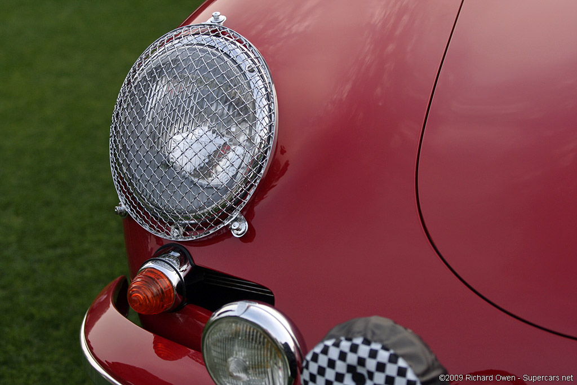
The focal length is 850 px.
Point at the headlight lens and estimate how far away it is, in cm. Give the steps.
Position in the image: (191, 131)
Opposite edges: (165, 237), (219, 26)
Size in the image = sqrt((219 - 165)**2 + (237 - 26)**2) = 218 px
True size ~ 19.5 cm
Distance = focal length * true size / size in the image = 850 * 19.5 / 218 = 76.0 cm
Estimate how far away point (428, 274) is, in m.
0.69
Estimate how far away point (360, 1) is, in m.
0.78
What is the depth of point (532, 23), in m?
0.72
